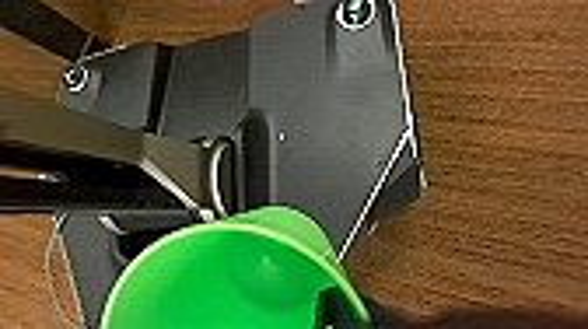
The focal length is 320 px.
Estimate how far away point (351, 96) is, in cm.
44.0
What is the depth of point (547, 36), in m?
0.639
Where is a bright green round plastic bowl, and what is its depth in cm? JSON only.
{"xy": [215, 271], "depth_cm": 16.7}
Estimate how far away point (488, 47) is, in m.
0.667
